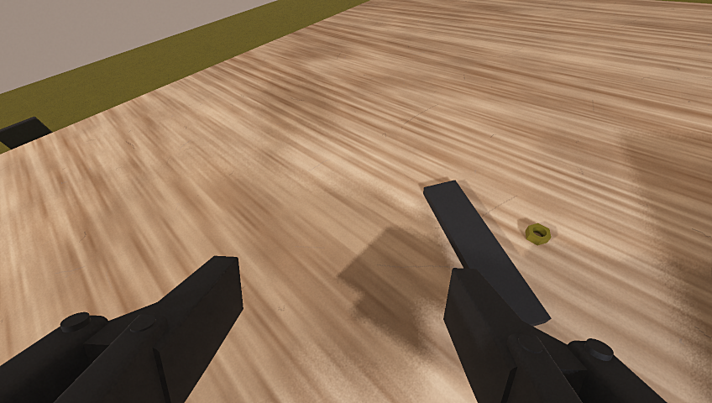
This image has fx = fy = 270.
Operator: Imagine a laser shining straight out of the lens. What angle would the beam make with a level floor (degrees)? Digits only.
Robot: 49
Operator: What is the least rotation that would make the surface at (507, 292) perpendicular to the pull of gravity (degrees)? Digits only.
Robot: 0
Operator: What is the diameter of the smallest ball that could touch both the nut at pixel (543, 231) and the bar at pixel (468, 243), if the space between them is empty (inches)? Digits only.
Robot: 0.7
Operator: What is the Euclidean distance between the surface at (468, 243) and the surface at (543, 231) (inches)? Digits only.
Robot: 1.6
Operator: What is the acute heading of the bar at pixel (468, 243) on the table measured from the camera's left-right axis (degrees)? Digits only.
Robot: 77
